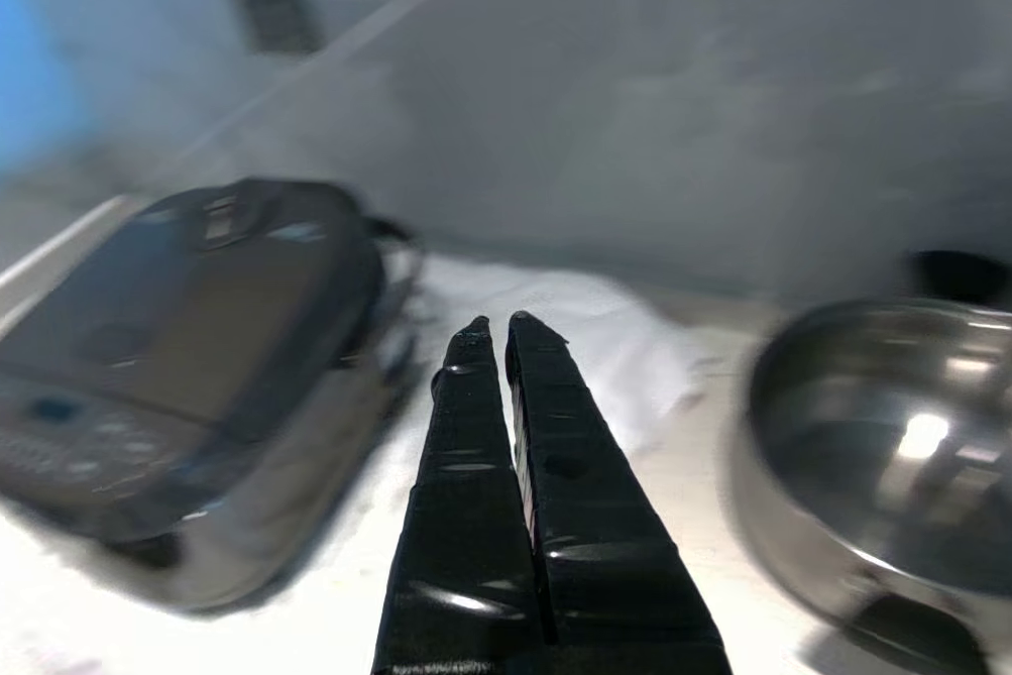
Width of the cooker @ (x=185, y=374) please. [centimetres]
approx. 29 cm

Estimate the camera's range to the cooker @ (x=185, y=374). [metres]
approx. 0.43 m

